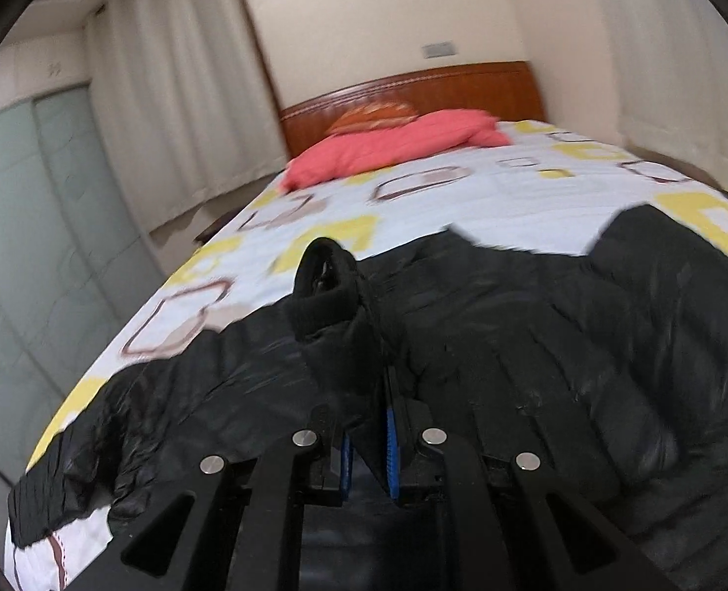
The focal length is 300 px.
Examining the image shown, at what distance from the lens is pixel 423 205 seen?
0.559 m

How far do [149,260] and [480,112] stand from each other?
2321 millimetres

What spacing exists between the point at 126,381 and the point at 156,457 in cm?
12.5

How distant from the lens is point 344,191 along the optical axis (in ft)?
2.791

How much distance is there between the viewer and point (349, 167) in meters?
1.044

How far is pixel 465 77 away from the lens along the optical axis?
1.159 meters

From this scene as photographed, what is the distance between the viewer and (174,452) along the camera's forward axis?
0.662ft

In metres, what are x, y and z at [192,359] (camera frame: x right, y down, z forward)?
(-0.197, 0.072, 0.305)

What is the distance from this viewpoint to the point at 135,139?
1.408 meters

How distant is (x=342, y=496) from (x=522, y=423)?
0.137 metres

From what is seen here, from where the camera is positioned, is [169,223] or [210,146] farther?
[169,223]

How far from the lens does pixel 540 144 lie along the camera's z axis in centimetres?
82.4

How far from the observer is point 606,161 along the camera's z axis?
1.845 feet

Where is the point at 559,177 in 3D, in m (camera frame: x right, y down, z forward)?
(0.419, -0.258, 0.522)

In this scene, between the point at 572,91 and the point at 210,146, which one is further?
the point at 210,146

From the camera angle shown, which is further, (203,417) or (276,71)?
(276,71)

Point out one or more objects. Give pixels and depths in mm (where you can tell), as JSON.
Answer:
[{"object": "brown wooden headboard", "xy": [415, 88], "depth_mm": 1239}, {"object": "black quilted puffer jacket", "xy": [538, 367]}, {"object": "coral quilted bedding", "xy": [390, 144], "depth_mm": 1003}, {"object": "knit cuff", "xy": [324, 280]}]

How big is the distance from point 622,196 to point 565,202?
13.9 centimetres
